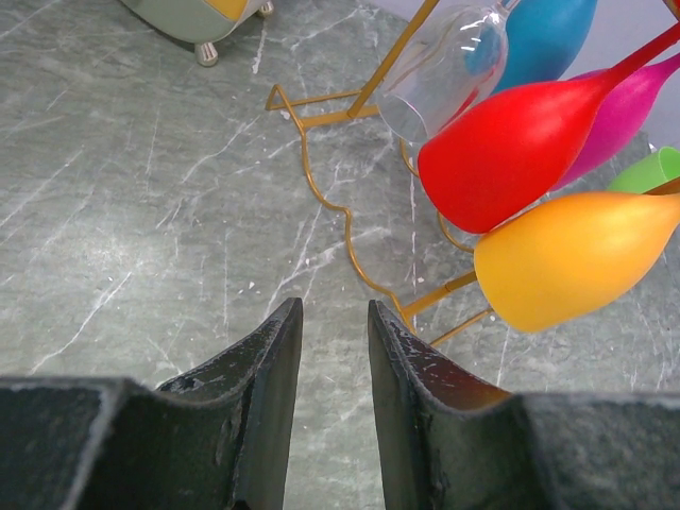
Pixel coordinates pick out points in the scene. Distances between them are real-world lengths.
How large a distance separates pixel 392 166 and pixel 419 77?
0.261 m

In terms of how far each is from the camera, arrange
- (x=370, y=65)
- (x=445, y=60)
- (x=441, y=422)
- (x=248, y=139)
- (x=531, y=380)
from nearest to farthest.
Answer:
(x=441, y=422) → (x=445, y=60) → (x=248, y=139) → (x=531, y=380) → (x=370, y=65)

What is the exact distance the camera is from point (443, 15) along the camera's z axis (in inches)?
10.68

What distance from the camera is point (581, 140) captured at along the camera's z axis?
9.74 inches

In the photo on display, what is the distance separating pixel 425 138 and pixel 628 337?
20.82 inches

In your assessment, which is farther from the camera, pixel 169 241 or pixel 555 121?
pixel 169 241

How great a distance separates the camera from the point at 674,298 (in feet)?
2.333

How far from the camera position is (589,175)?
73.4 cm

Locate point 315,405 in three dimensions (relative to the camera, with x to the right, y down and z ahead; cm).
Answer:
(-2.3, 14.2, 39.9)

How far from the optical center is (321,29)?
0.582 meters

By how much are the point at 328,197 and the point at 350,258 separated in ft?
0.257

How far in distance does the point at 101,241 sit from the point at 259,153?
190 millimetres

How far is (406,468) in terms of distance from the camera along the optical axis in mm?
75

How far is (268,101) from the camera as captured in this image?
49.5 cm

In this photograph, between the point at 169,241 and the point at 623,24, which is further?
the point at 623,24

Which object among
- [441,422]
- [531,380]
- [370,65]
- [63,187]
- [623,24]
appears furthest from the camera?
[623,24]

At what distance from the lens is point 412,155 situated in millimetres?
568

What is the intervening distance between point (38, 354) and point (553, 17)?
48.1 cm

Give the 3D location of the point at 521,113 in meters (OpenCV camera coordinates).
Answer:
(0.109, -0.087, 0.247)

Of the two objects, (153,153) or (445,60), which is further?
(153,153)

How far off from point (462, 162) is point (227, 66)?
349 millimetres

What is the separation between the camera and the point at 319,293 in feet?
1.444

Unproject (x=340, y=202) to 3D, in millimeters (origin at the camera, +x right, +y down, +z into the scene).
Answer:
(2, -65, 493)
